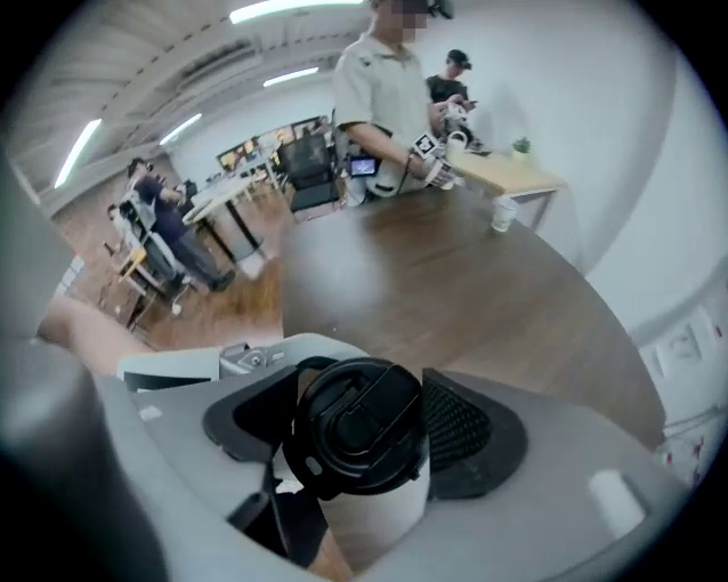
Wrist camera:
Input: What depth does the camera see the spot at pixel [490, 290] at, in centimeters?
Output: 32.3 cm.
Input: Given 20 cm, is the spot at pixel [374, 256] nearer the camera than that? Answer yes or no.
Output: No.
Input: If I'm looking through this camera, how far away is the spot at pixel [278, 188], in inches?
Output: 122.5 in.
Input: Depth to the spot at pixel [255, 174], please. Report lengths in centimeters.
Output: 326.1 cm.
